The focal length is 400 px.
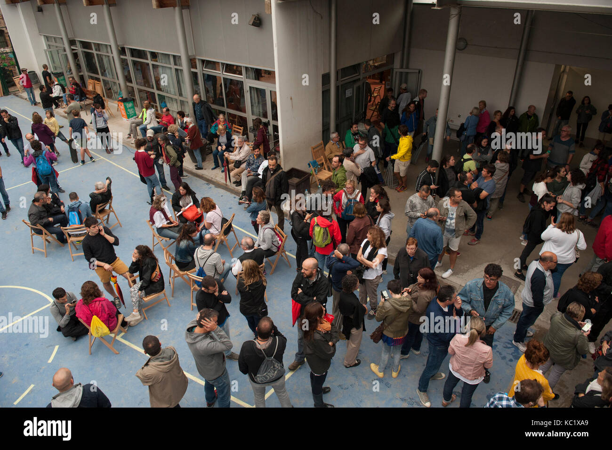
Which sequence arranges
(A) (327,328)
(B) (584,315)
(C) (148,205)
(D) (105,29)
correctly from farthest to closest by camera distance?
(D) (105,29) > (C) (148,205) > (B) (584,315) > (A) (327,328)

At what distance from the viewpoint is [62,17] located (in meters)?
18.3

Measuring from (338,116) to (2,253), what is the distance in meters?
9.41

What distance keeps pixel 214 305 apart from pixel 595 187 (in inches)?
327

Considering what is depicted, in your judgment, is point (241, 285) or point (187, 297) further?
point (187, 297)

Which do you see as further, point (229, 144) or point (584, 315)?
point (229, 144)

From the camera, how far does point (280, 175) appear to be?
8.65m

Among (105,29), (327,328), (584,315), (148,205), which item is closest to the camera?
(327,328)

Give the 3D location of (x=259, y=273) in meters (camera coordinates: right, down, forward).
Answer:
(-0.66, 0.68, 5.71)

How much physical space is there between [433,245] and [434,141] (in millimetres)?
3668

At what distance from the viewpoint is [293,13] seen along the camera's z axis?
31.6 feet

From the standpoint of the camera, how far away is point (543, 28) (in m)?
11.1

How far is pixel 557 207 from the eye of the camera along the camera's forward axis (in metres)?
7.48

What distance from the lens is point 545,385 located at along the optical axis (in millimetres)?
4391

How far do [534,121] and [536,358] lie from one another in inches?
357

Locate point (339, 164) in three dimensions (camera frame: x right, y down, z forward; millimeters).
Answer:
(702, -1285, 8562)

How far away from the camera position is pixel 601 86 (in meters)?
12.4

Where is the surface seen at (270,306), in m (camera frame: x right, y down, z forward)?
(-0.63, 1.45, 7.23)

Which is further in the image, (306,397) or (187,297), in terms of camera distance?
(187,297)

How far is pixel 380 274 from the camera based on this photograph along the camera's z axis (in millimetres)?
6367

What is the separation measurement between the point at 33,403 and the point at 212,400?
2615 mm

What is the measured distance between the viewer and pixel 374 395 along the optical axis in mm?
5637

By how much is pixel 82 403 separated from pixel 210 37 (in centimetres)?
1119
